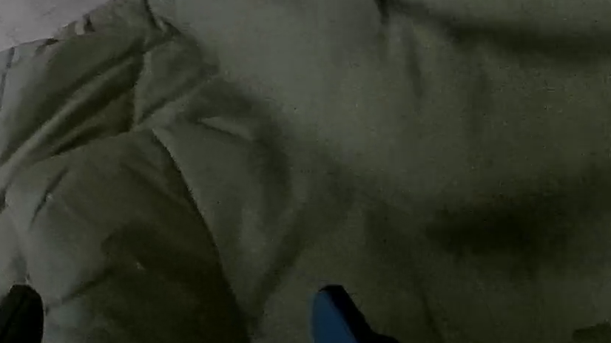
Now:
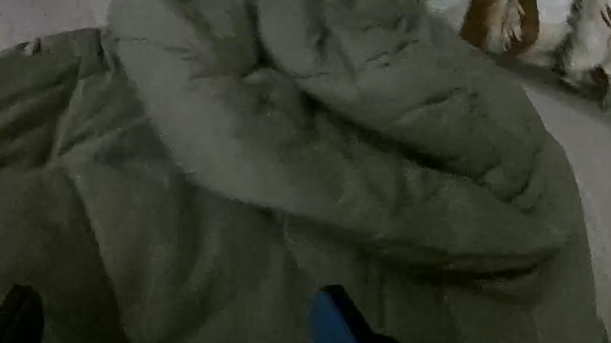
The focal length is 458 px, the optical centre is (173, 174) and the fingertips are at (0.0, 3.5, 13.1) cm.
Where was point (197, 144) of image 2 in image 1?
[284, 87]
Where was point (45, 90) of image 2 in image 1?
[116, 65]
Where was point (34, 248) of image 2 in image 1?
[136, 207]
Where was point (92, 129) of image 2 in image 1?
[169, 93]
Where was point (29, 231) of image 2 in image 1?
[130, 191]
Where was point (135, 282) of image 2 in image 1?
[231, 230]
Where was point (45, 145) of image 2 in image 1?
[125, 114]
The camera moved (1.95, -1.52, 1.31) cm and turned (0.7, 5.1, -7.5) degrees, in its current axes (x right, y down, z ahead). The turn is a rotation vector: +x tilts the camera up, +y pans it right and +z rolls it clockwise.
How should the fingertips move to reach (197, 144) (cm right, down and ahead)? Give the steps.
Match in image 1: (284, 87)
Lens distortion: too large to triangulate
Depth by eye ~ 18.6 cm
Right of the camera = (x - centre x) * depth / focal length = (197 - 173) * 18.6 / 458 = 1.0 cm
Down from the camera = (y - centre y) * depth / focal length = (144 - 174) * 18.6 / 458 = -1.2 cm
Offset = (right, down, depth) - fingertips = (1.0, -1.2, 18.6) - (0.0, 3.5, 13.1) = (1.0, -4.7, 5.5) cm
Would the fingertips close on that exact spot? no
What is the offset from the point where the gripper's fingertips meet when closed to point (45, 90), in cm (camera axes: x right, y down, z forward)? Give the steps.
Match in image 1: (116, 65)
Lens distortion: too large to triangulate
Depth by eye ~ 20.3 cm
Right of the camera ~ -5.9 cm
Down from the camera ~ -3.9 cm
Offset = (right, down, depth) - fingertips = (-5.9, -3.9, 20.3) - (0.0, 3.5, 13.1) = (-5.9, -7.4, 7.2) cm
Would the fingertips close on that exact spot? no
